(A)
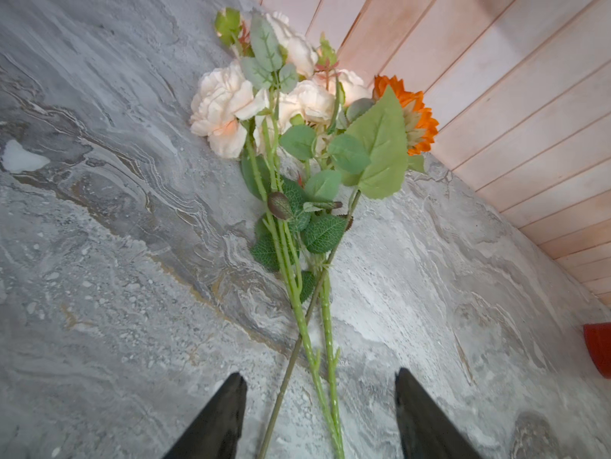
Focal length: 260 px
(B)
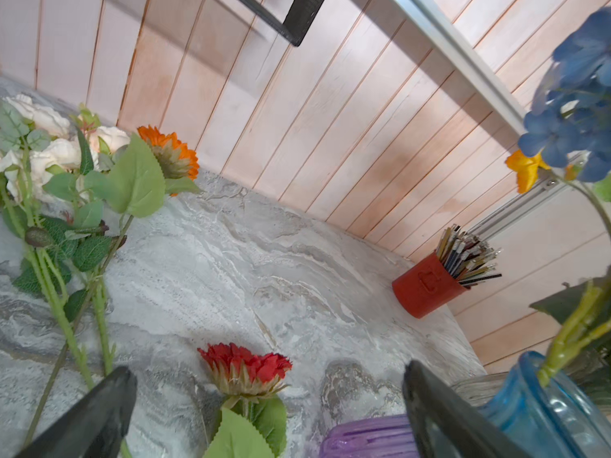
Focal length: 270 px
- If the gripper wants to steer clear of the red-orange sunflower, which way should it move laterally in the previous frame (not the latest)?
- Left
